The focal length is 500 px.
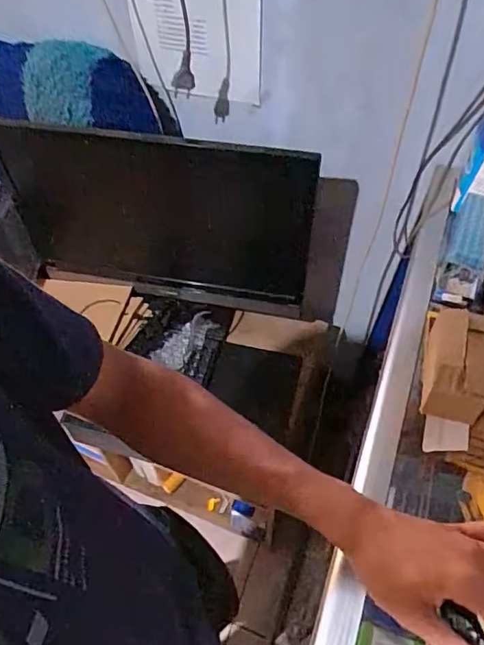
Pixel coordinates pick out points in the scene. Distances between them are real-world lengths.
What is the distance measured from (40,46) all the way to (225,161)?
34.7 centimetres

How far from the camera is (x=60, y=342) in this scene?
37.1cm

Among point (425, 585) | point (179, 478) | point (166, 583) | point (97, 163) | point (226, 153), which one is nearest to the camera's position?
point (425, 585)

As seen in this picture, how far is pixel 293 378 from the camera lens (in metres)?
1.031

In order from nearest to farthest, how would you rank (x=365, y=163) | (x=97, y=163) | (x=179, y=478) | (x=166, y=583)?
(x=166, y=583) → (x=97, y=163) → (x=365, y=163) → (x=179, y=478)

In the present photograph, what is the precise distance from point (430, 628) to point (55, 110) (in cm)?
82.7

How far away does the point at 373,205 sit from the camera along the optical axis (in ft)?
3.180

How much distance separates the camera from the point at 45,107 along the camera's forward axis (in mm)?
801

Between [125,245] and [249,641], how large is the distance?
101.4 cm

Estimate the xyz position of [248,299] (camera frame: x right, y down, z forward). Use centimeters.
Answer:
(1.3, -4.4, 98.9)

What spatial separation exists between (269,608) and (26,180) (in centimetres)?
113.6

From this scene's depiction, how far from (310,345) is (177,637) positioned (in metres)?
0.638

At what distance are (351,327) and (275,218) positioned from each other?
0.371 metres

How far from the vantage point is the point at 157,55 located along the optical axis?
773 millimetres

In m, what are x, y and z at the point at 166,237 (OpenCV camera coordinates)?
(-0.135, -0.153, 0.905)

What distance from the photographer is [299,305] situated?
37.90 inches

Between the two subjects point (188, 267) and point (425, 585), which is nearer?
point (425, 585)

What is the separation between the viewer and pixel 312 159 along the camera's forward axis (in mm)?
733

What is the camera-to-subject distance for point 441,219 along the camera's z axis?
70.7cm

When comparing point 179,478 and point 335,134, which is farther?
point 179,478

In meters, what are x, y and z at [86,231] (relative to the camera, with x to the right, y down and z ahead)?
(-0.291, -0.170, 0.936)

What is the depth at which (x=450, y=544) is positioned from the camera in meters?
0.359
